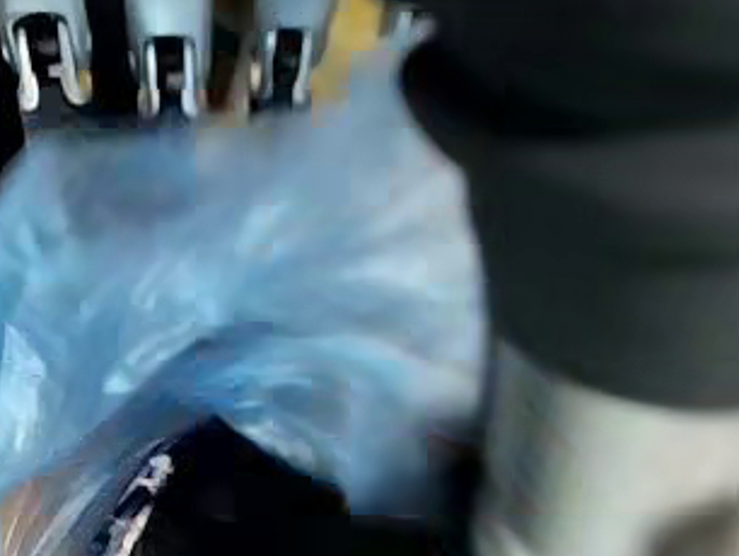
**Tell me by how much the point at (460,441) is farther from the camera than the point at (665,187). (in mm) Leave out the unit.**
81

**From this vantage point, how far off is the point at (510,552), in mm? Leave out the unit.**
162

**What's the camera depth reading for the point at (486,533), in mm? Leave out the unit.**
163

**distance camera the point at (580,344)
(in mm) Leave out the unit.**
100

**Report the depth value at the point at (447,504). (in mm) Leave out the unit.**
176

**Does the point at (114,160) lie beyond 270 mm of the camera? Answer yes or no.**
No

